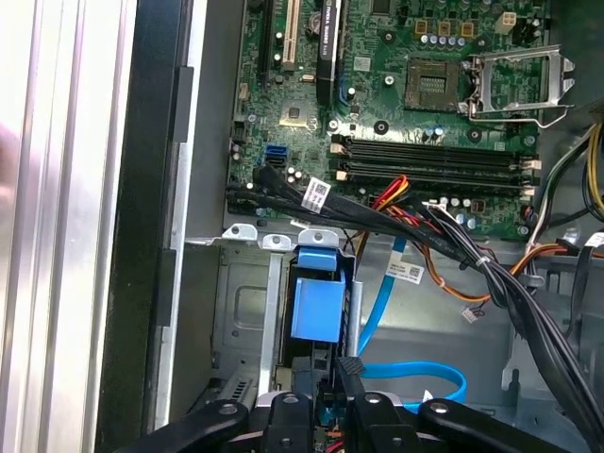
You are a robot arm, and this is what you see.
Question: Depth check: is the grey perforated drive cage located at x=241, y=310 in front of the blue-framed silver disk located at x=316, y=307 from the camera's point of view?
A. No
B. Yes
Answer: A

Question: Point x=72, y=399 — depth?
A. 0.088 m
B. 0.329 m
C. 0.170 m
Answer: B

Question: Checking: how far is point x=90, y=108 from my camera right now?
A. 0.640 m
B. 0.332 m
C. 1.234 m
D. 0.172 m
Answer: B

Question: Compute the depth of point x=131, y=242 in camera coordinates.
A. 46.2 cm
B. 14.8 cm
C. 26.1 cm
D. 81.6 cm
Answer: B

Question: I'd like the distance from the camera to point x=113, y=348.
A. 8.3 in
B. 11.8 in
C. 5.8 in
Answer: C

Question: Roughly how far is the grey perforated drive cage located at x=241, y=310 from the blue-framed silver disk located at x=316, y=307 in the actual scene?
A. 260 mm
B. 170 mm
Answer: B

